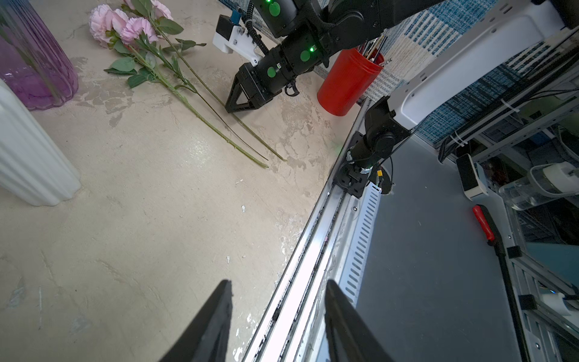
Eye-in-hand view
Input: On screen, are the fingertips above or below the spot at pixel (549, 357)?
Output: above
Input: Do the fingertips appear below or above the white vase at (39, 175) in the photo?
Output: below
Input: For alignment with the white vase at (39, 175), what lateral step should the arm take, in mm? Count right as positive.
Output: -264
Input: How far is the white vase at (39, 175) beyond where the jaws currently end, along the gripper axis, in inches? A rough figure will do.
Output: 5
